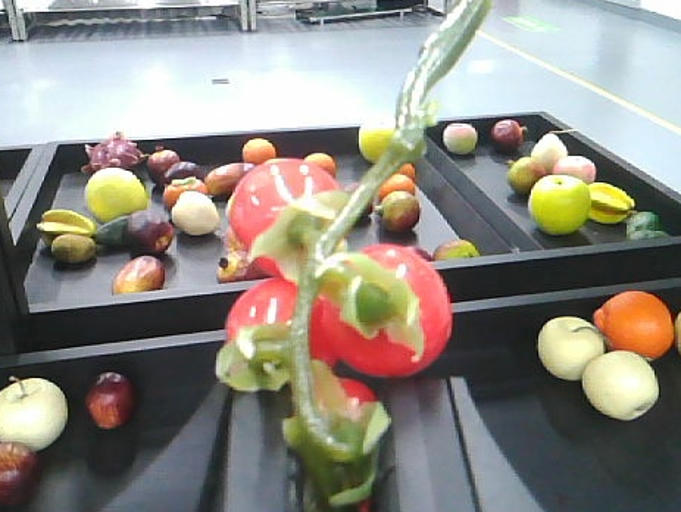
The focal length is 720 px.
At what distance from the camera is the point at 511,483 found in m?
0.090

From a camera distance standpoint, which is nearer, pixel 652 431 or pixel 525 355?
pixel 652 431

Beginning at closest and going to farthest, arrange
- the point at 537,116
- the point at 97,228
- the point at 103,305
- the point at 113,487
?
the point at 113,487 → the point at 103,305 → the point at 97,228 → the point at 537,116

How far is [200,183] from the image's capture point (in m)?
1.423

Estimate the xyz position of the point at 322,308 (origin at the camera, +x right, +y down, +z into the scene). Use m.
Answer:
(-0.003, 0.008, 0.109)

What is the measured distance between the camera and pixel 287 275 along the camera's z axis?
12.0 cm

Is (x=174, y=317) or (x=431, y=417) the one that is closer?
(x=431, y=417)

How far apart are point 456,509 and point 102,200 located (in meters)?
1.325

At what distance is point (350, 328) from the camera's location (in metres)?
0.108

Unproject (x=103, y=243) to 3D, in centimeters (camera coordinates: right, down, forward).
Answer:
(-41.8, -2.2, 128.3)

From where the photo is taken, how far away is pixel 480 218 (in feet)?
4.313

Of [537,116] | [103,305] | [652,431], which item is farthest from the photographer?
[537,116]

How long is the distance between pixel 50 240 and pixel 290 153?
1.810ft

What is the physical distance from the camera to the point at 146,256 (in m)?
1.172

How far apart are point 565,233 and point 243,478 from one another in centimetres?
132.4

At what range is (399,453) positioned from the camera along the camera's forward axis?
0.311 feet

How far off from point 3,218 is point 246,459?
2.971 ft

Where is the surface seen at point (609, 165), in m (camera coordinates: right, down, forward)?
(0.559, -0.189, 1.512)

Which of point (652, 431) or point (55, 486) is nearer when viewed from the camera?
point (55, 486)

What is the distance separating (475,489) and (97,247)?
1.303 m

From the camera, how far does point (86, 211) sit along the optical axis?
4.762 feet

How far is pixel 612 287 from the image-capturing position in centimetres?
105.5

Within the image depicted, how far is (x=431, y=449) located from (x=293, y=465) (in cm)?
1.8
